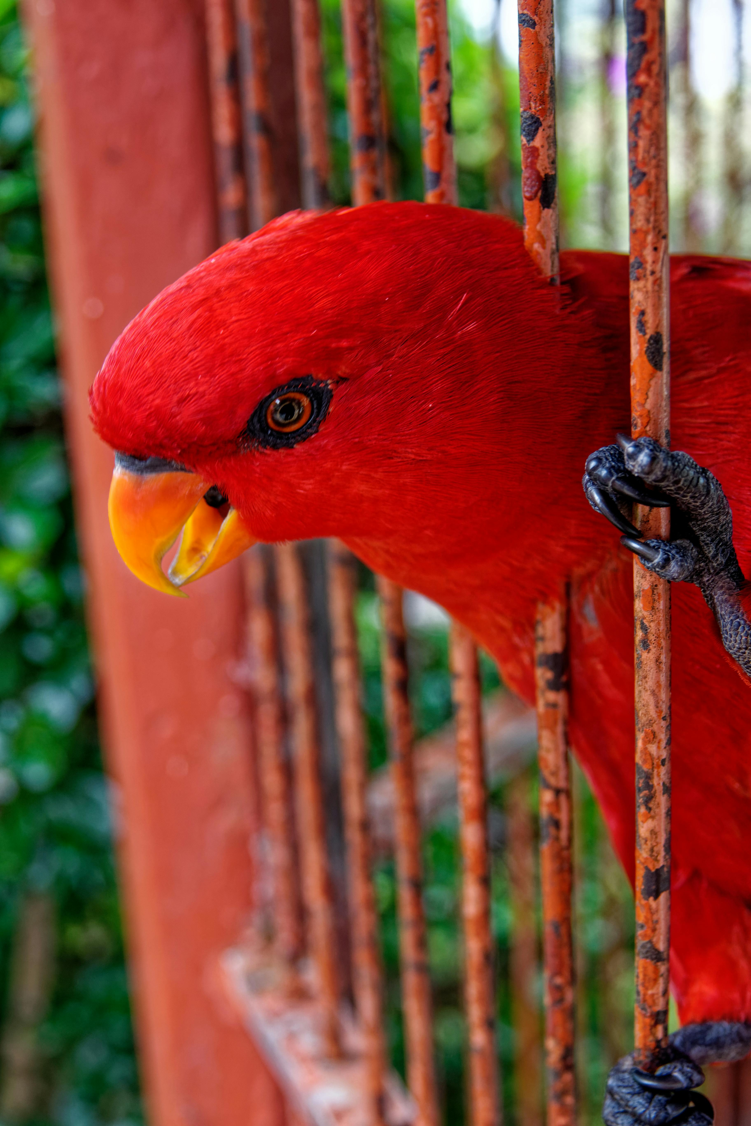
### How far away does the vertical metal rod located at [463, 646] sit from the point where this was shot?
15.9 cm

